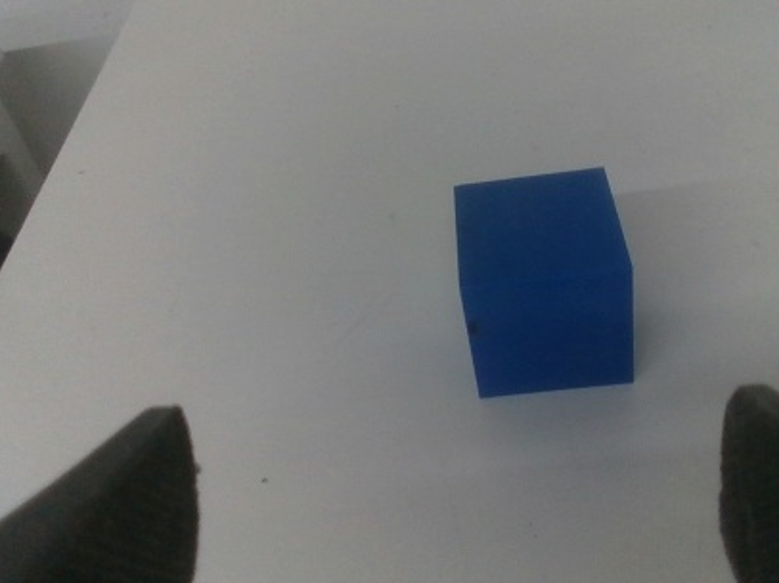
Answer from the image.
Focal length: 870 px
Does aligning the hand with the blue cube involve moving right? Yes
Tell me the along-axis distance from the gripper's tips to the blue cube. Approx. 0.112 m
